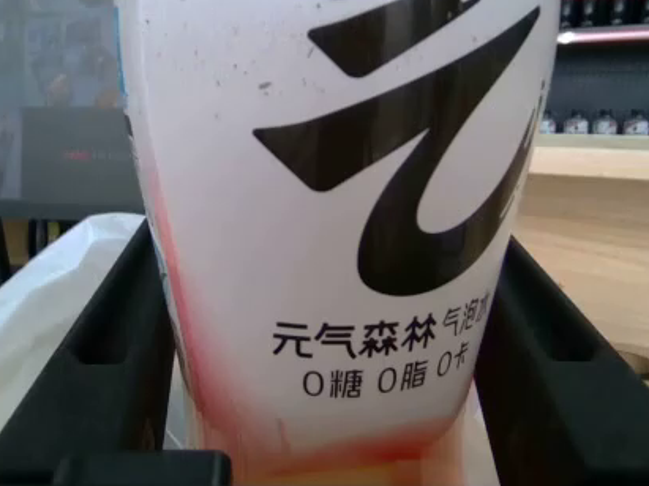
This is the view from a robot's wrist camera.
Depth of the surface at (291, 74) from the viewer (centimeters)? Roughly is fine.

6cm.

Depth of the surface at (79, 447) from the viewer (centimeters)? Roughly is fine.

7cm.

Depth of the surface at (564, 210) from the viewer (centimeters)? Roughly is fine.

46cm.

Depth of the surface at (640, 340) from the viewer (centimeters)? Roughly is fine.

48cm.

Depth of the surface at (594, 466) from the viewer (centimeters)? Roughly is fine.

7cm.

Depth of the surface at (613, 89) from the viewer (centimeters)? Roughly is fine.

176cm.

